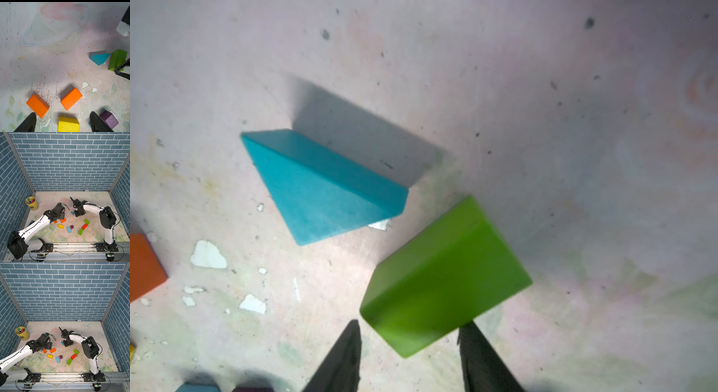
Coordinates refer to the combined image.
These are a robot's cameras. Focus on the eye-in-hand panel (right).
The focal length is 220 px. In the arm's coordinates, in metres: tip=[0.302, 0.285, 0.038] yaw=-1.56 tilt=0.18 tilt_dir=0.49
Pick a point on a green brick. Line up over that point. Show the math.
Green brick: pixel (445, 281)
Where the gripper would land: (404, 325)
Offset right in the image ≈ 0.015 m
Offset up in the image ≈ 0.027 m
Image right, in the arm's axes = (cos(yaw), sin(yaw)) = (cos(-1.56), sin(-1.56)) = (0.011, -1.000)
Image up, in the arm's axes = (-sin(yaw), cos(yaw)) = (1.000, 0.011)
Move = offset right · image right + offset up · image up = 0.015 · (0.011, -1.000) + 0.027 · (1.000, 0.011) = (0.027, -0.015) m
New position = tip + move = (0.302, 0.285) + (0.027, -0.015) = (0.329, 0.270) m
Length of the move = √(0.027² + (-0.015)²) = 0.031 m
Lined up already (within 0.02 m)? 0.031 ≥ 0.02, so no
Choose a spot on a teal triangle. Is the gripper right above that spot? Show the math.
Teal triangle: pixel (321, 188)
Where the gripper would land: (404, 325)
Offset right in the image ≈ -0.027 m
Offset up in the image ≈ 0.057 m
Image right, in the arm's axes = (cos(yaw), sin(yaw)) = (cos(-1.56), sin(-1.56)) = (0.011, -1.000)
Image up, in the arm's axes = (-sin(yaw), cos(yaw)) = (1.000, 0.011)
Move = offset right · image right + offset up · image up = -0.027 · (0.011, -1.000) + 0.057 · (1.000, 0.011) = (0.057, 0.028) m
New position = tip + move = (0.302, 0.285) + (0.057, 0.028) = (0.359, 0.313) m
Length of the move = √(0.057² + 0.028²) = 0.064 m
Lined up (within 0.02 m)? 0.064 ≥ 0.02, so no
